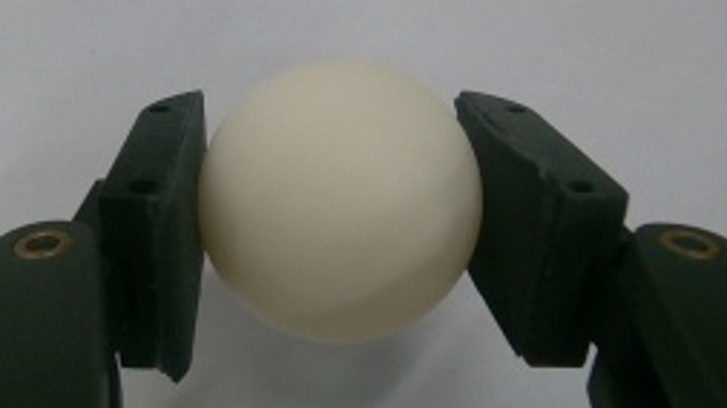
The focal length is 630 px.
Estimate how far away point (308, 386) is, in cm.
11.7
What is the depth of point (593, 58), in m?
0.15
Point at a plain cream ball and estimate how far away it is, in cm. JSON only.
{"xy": [340, 199], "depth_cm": 9.2}
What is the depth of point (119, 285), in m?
0.09
